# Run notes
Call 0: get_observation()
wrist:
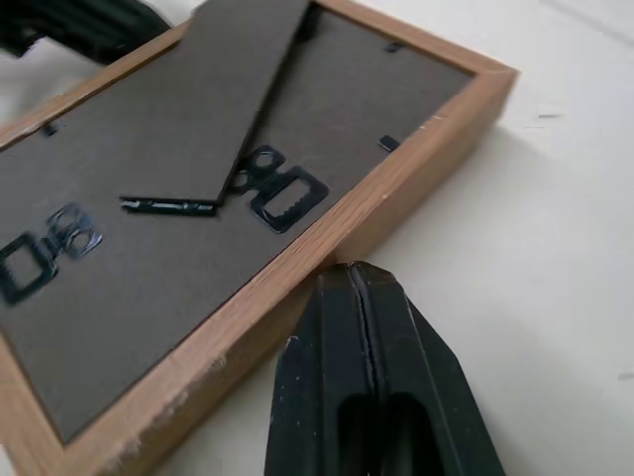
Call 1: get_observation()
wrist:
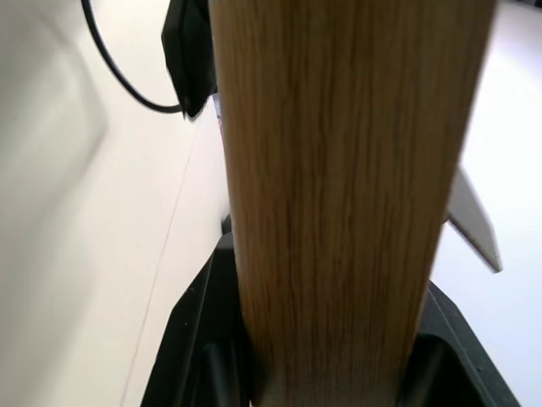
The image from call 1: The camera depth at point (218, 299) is 6.5 cm.
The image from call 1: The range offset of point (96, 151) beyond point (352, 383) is 21.2 cm.
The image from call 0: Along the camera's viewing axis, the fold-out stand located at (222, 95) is 12.6 cm out.
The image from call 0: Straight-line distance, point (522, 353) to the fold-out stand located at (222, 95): 11.6 cm.
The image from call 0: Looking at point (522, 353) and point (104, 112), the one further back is point (104, 112).
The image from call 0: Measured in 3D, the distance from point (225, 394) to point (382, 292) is 5.2 cm.
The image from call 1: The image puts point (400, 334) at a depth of 5.8 cm.
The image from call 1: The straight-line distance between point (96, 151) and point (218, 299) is 25.3 cm.
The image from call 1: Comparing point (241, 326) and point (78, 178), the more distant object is point (78, 178).
